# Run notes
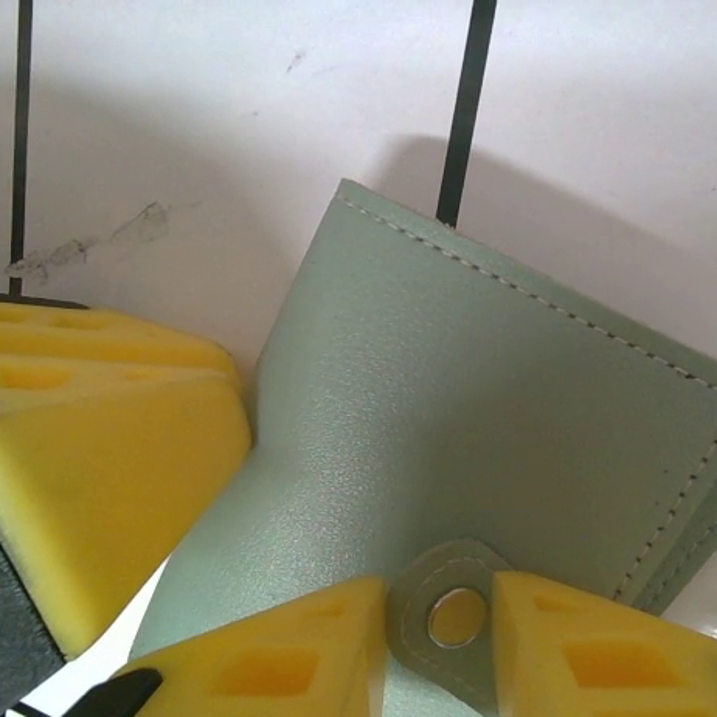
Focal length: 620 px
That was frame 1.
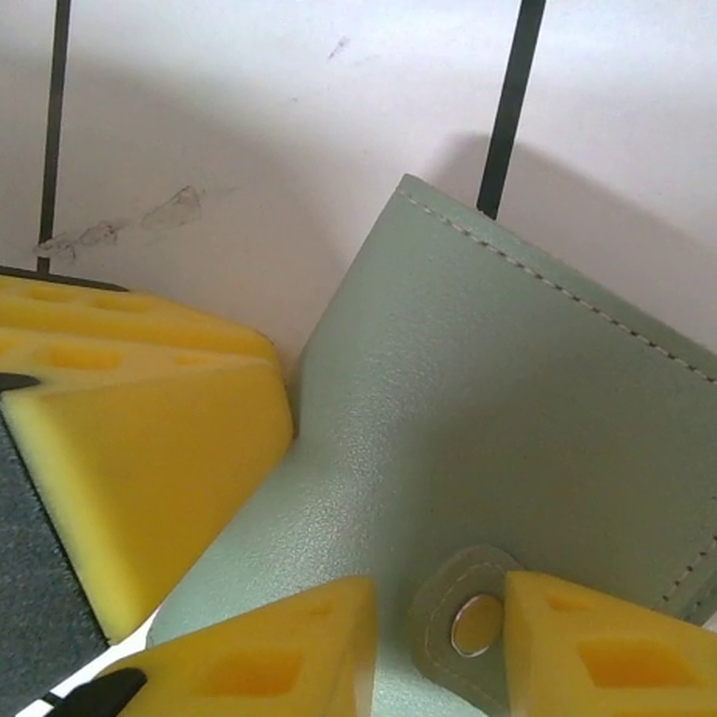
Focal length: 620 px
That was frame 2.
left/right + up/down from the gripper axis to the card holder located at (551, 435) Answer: 16 millimeters right, then 25 millimeters up
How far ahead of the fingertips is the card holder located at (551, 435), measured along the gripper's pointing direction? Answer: Around 8 millimeters
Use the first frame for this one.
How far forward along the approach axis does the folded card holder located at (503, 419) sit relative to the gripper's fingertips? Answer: Around 10 millimeters
